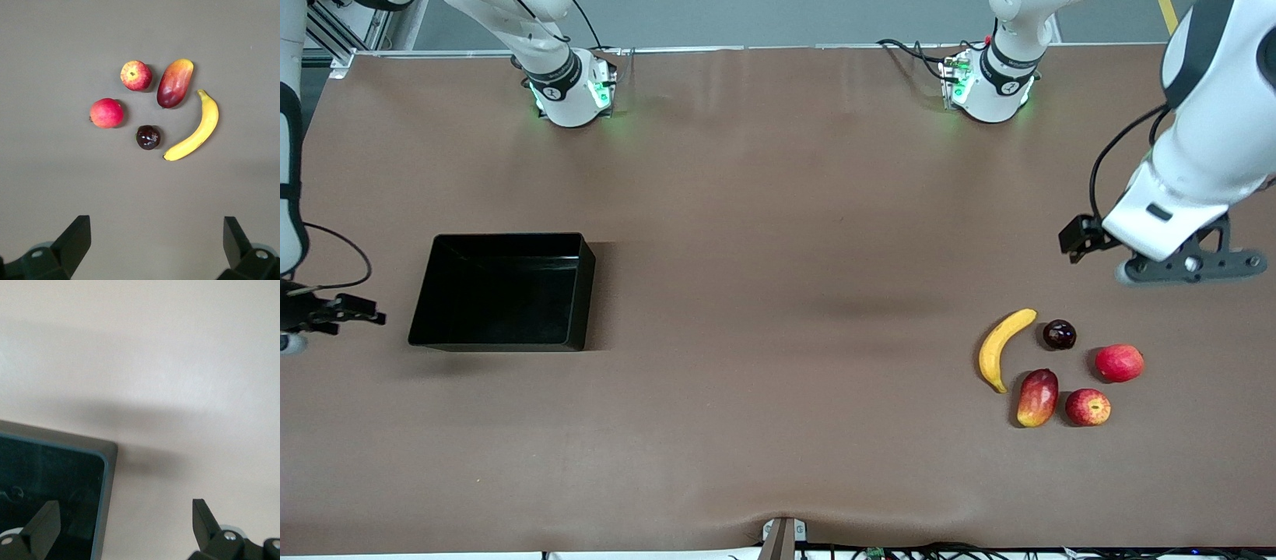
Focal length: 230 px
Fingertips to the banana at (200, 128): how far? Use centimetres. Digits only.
38.3
